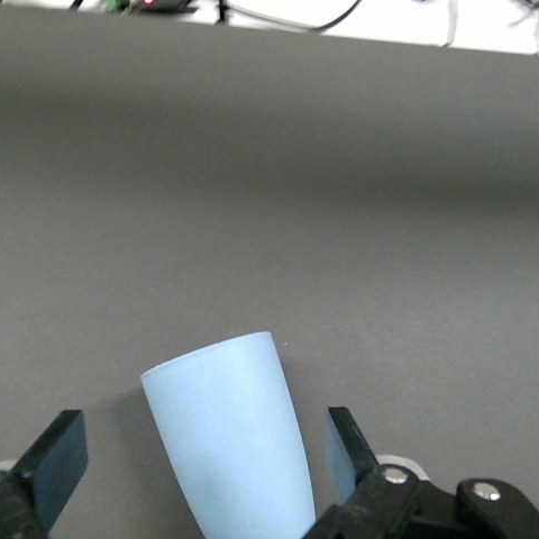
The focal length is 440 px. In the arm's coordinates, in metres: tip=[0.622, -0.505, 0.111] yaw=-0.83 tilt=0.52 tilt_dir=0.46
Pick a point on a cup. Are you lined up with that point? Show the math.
Cup: at (231, 438)
Spot straight below the gripper: (199, 443)
Offset right in the image ~ 0.015 m
Offset up in the image ~ 0.003 m
Image right, in the arm's axes = (cos(yaw), sin(yaw)) = (cos(-0.83), sin(-0.83)) = (0.675, -0.738)
Image up, in the arm's axes = (-sin(yaw), cos(yaw)) = (0.738, 0.675)
Move = offset right * image right + offset up * image up = 0.015 * (0.675, -0.738) + 0.003 * (0.738, 0.675) = (0.012, -0.009) m
Goal = tip + move = (0.622, -0.505) + (0.012, -0.009) = (0.634, -0.514) m
Distance to move = sqrt(0.012**2 + (-0.009)**2) = 0.015 m
Lined up (within 0.02 m)? 0.015 < 0.02, so yes
